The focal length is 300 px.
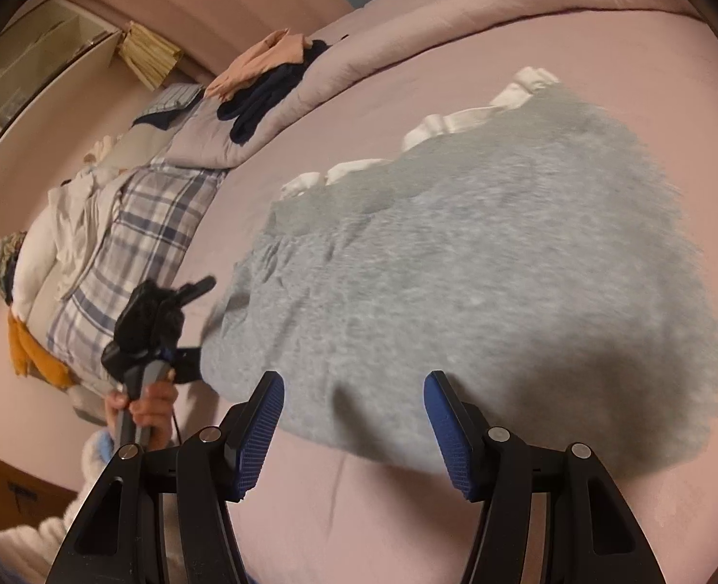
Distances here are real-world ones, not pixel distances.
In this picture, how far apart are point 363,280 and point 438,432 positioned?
0.356 feet

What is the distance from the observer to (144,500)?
0.047 meters

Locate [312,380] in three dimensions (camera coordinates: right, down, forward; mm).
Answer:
(-27, 52, 171)

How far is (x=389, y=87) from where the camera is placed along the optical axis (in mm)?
412

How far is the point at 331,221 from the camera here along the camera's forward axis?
0.805ft

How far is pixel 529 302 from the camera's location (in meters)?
0.126

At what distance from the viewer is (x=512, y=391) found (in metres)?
0.113

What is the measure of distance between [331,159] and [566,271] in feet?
1.141

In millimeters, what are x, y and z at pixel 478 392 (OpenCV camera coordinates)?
(53, 44, 120)

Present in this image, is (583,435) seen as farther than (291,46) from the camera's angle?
No

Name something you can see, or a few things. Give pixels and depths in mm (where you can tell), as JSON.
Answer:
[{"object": "small grey garment", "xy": [478, 279], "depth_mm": 145}, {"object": "plaid cloth", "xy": [134, 240], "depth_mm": 635}, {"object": "rolled pink duvet", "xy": [357, 67], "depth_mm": 484}, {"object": "pink bed", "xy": [598, 67]}]

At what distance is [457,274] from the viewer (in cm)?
15.2

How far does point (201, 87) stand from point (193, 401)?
4.763 ft

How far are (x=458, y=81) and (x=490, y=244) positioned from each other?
11.36 inches

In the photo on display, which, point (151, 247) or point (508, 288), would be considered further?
point (151, 247)

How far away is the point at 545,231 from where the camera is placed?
0.136 m

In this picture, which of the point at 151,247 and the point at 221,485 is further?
the point at 151,247

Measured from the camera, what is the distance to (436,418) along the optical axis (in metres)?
0.100
